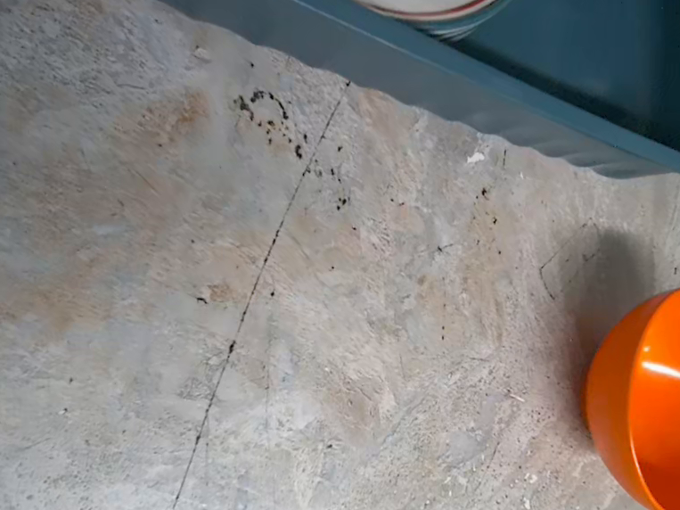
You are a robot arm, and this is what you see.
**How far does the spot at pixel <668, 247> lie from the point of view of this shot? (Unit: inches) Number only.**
14.6

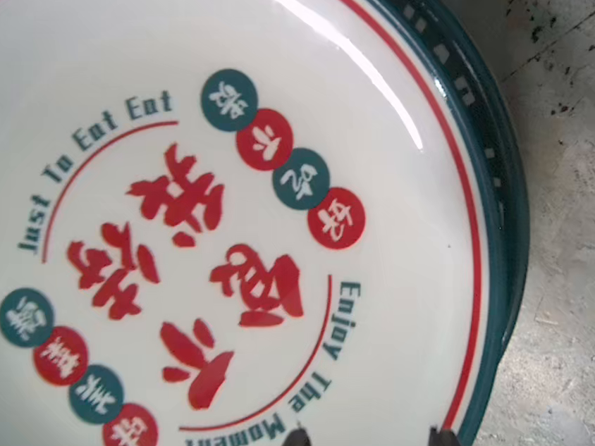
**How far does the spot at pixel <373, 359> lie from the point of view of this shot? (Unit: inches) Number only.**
6.0

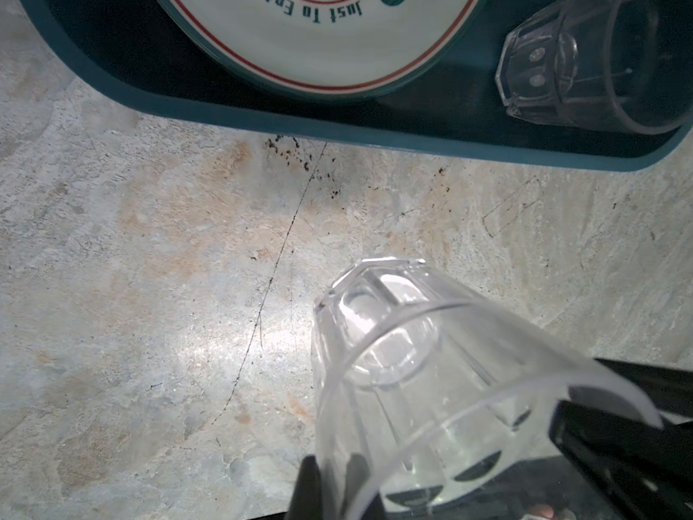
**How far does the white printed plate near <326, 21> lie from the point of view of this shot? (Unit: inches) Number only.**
7.6

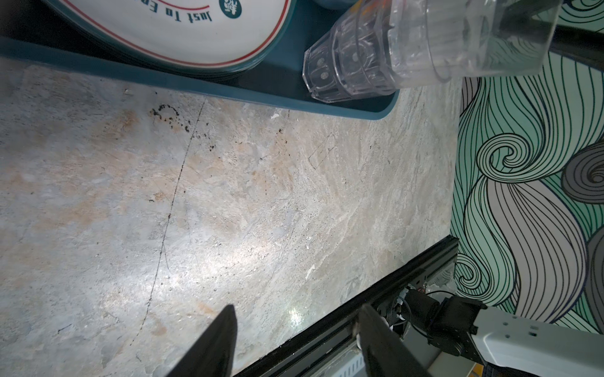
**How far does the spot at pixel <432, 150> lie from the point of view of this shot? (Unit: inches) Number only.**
18.7

